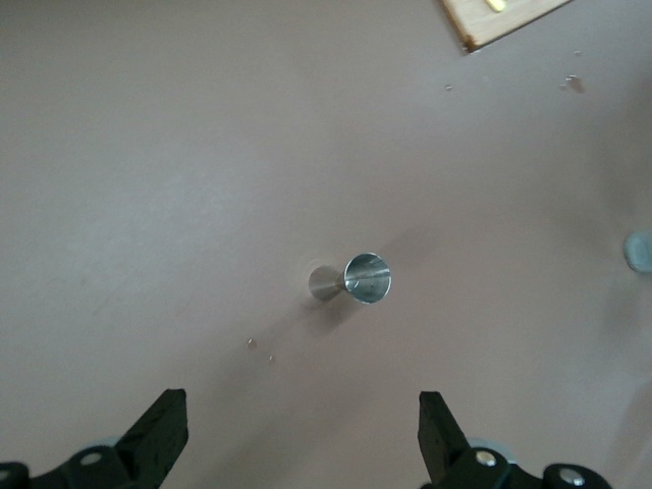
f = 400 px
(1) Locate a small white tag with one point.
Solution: No small white tag in view.
(2) Give the pixel coordinates of the metal jigger.
Solution: x=351, y=279
